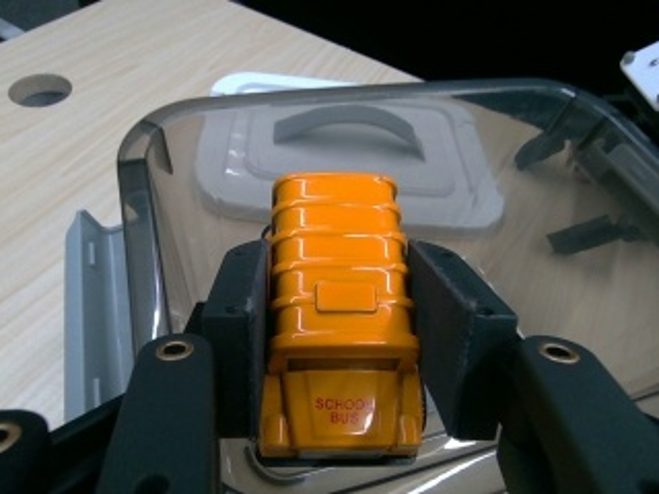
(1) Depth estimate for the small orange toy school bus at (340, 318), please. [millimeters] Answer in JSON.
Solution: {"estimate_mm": 93}
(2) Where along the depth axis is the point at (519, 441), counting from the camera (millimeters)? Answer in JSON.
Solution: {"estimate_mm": 72}
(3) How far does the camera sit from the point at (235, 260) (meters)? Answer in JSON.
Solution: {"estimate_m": 0.093}
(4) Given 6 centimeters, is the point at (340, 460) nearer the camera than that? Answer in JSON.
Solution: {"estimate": false}
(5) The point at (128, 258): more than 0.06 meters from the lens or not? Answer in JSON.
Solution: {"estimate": true}
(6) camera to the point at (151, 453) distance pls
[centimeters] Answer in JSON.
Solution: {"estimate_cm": 5.0}
